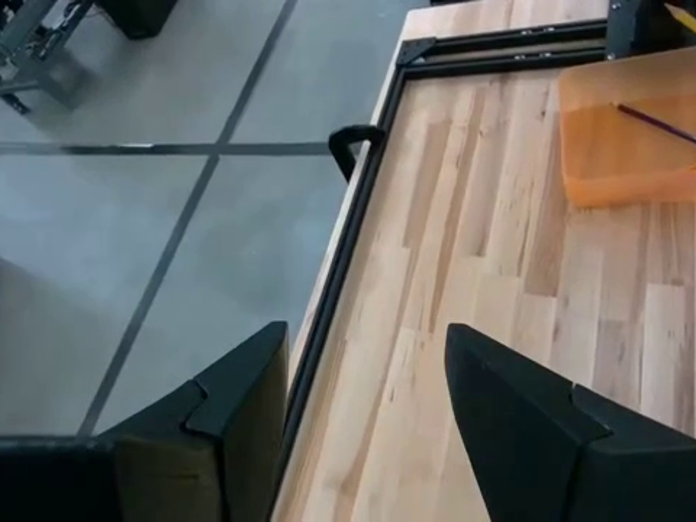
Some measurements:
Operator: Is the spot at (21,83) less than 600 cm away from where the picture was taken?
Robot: Yes
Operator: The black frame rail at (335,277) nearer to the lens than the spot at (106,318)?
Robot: Yes
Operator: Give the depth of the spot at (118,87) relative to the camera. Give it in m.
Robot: 3.111 m
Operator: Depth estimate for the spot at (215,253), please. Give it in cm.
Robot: 203.3 cm
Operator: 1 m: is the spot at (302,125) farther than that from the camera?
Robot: Yes
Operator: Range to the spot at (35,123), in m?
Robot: 3.276 m
